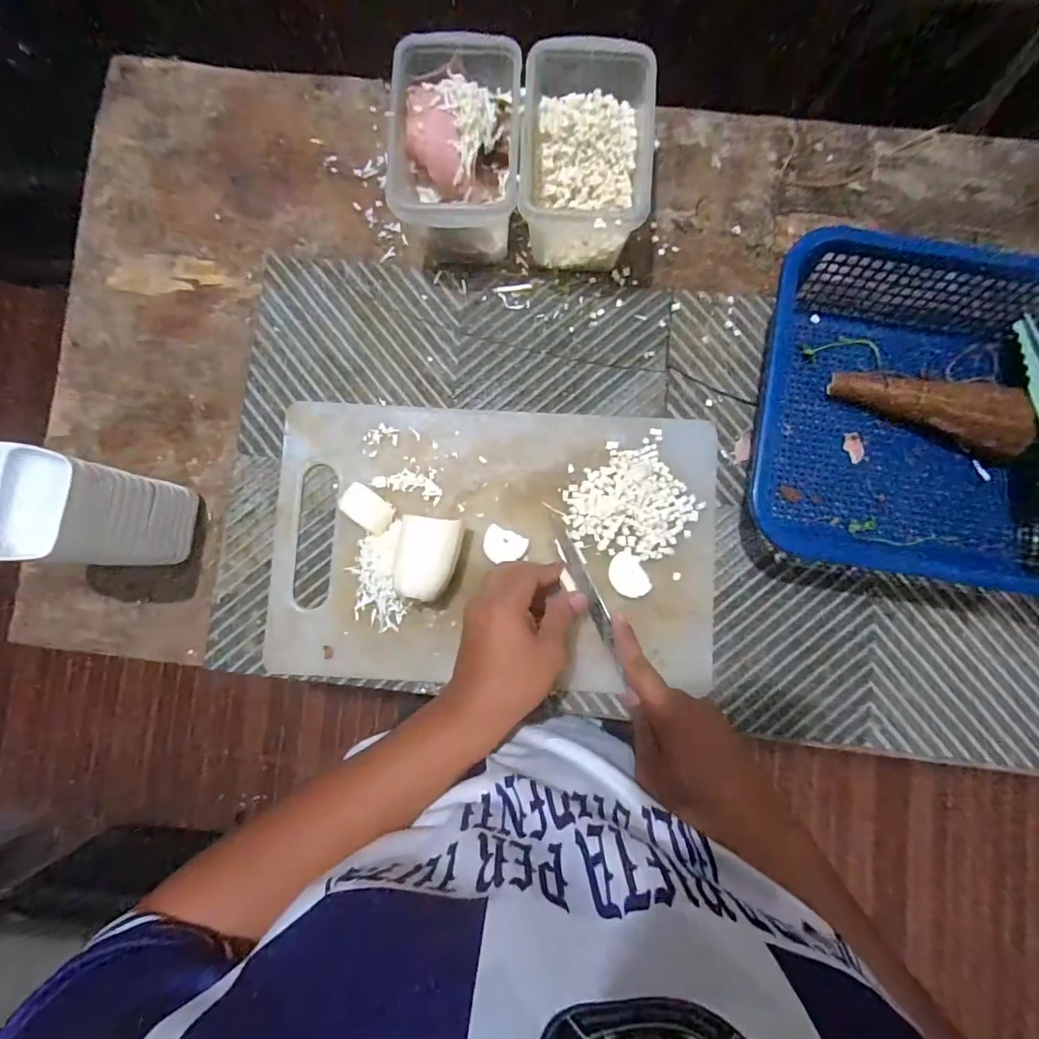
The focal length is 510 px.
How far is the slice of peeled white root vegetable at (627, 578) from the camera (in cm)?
45.4
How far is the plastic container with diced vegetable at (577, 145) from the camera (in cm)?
44.8
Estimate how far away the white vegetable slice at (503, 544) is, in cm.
46.1
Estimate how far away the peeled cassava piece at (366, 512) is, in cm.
45.5
